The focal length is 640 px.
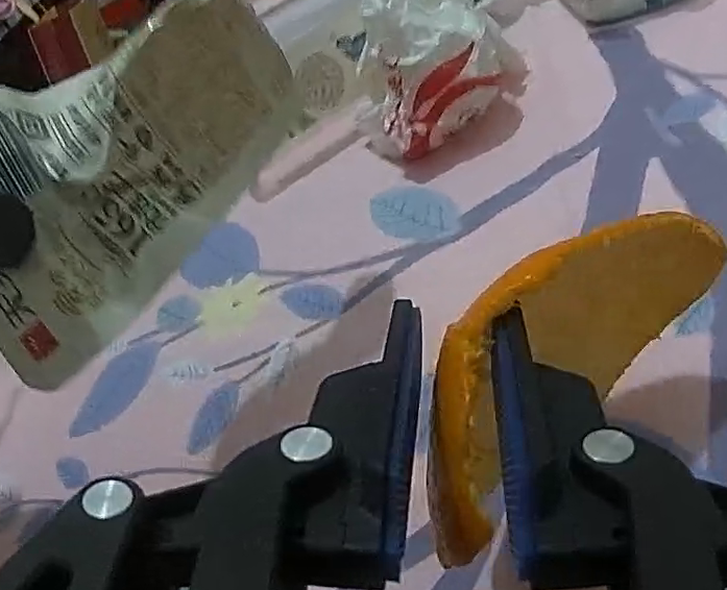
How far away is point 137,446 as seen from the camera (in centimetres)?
22.8

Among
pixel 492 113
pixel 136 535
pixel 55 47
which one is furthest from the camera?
pixel 55 47

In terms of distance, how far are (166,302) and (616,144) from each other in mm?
200

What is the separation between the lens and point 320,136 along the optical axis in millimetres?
321

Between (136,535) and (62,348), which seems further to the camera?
(62,348)

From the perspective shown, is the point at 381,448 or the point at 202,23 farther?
the point at 202,23

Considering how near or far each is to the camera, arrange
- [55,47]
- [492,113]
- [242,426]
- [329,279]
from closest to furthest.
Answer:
1. [242,426]
2. [329,279]
3. [492,113]
4. [55,47]

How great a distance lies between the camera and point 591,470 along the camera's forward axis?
0.253 ft

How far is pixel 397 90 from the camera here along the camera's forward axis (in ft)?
0.831

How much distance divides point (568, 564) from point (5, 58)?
1.947m

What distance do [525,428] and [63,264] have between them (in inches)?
5.06

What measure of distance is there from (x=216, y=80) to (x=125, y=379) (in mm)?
139

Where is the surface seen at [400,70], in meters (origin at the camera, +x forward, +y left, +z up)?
(0.248, -0.014, 0.090)

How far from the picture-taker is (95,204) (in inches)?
6.36

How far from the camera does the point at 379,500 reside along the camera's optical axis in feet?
0.260

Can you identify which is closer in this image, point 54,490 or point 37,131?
point 37,131

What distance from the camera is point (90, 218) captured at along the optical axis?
16.2cm

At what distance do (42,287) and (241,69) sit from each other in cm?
8.3

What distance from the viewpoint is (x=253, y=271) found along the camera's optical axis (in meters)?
0.266

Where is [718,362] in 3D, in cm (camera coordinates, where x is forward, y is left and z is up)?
(15.7, -9.5, -2.2)

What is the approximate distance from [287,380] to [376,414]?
0.130 metres

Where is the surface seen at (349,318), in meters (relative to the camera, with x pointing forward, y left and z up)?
(0.227, 0.005, -0.008)

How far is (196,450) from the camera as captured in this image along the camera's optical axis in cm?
21.6
